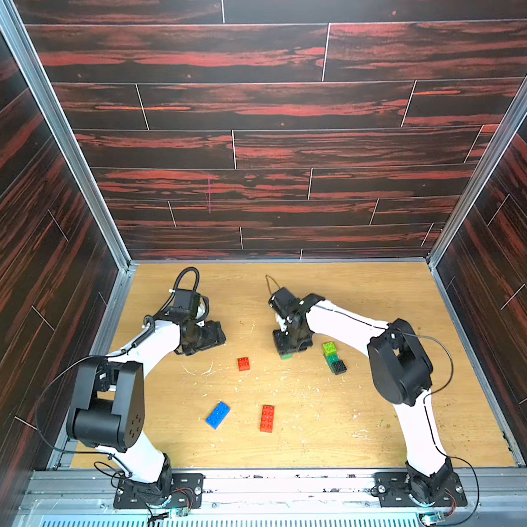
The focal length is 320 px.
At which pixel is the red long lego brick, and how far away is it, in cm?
(266, 424), 83.4 cm
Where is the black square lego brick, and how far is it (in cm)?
(338, 367), 91.6 cm
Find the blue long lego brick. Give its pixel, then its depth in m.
(220, 411), 0.852 m
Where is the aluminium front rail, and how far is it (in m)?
(60, 498), 0.747 m
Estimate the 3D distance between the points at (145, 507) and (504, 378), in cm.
98.7
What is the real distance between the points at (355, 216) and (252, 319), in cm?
48.7
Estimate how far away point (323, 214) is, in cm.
107.7
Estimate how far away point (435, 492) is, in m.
0.644
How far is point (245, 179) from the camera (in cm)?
97.4
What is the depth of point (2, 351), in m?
0.695
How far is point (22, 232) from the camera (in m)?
0.744
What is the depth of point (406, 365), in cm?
57.0
